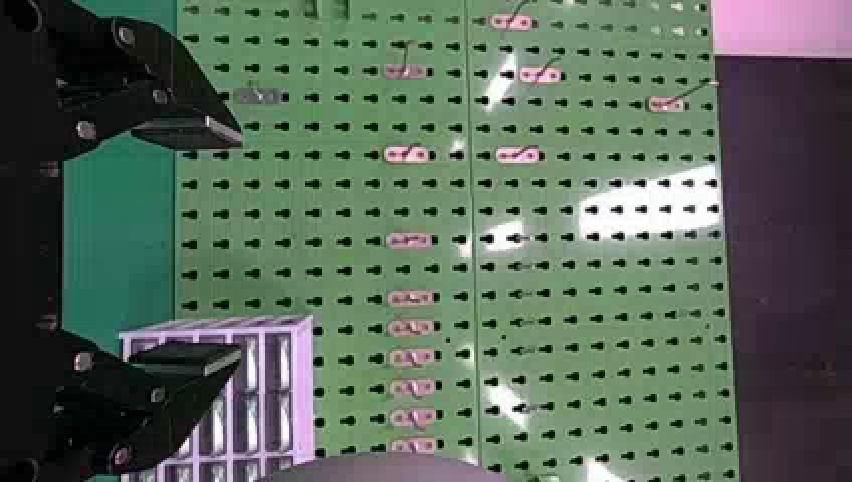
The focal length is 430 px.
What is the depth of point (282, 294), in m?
0.72
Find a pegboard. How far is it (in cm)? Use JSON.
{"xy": [549, 201], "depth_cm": 78.4}
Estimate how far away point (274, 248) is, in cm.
71.9
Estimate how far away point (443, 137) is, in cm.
76.5
